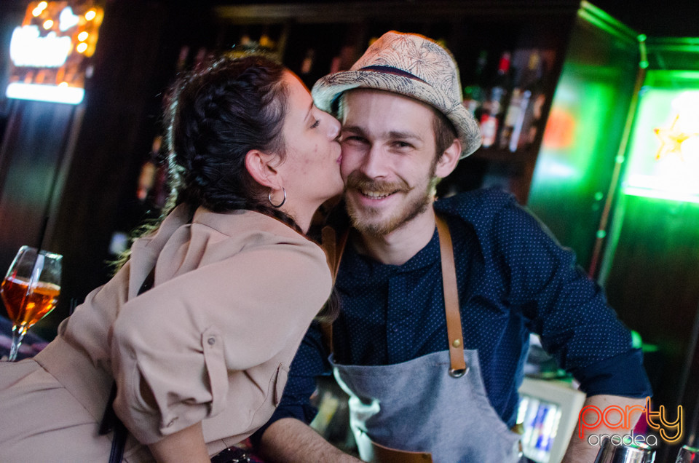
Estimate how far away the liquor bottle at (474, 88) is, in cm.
301.0
